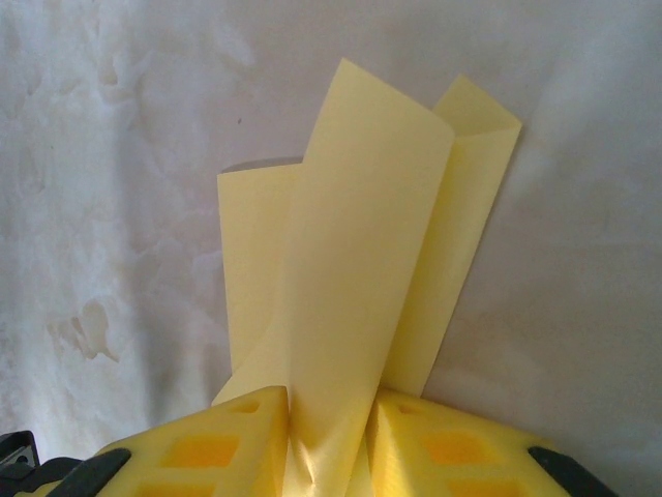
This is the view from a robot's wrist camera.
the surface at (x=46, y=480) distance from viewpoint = 0.128 meters
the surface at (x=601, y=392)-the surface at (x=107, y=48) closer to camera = the surface at (x=601, y=392)
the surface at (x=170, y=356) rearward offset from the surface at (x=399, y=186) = 0.067 meters
